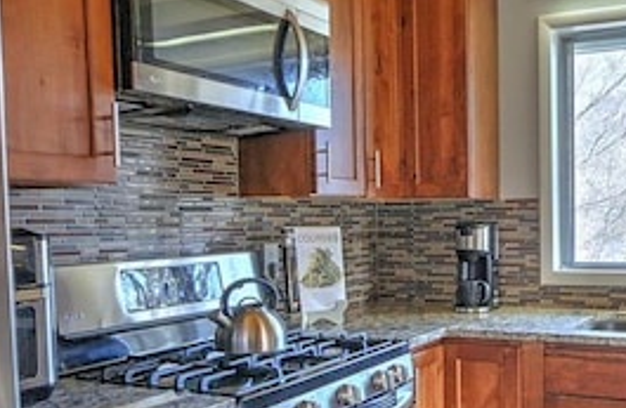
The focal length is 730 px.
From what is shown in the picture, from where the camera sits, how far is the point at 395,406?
201cm

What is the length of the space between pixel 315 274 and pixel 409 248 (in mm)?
615

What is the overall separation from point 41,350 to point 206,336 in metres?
0.72

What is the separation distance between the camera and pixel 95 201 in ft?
6.97

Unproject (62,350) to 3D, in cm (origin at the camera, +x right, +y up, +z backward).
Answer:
(-58, -36, -193)

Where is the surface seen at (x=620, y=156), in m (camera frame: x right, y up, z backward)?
(1.21, 0.20, -2.74)

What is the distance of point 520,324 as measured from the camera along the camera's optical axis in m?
2.39

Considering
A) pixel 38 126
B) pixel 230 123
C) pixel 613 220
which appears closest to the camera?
pixel 38 126

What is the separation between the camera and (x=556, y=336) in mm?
2194

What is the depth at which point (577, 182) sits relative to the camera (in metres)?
2.83

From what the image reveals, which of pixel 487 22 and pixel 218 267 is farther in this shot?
pixel 487 22

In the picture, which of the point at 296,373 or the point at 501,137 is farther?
the point at 501,137

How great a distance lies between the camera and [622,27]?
2.70m

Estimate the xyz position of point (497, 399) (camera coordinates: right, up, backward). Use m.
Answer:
(0.61, -0.65, -2.32)

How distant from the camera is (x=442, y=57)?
9.06ft

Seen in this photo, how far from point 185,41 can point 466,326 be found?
1.23 m

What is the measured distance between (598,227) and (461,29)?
0.94 metres

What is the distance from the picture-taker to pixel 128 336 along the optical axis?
2071 millimetres

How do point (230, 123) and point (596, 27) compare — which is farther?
point (596, 27)

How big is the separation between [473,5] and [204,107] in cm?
128

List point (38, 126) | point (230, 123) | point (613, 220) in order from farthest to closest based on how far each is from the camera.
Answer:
1. point (613, 220)
2. point (230, 123)
3. point (38, 126)

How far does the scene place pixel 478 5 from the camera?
2.78 m

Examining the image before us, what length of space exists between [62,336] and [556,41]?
2.06 meters
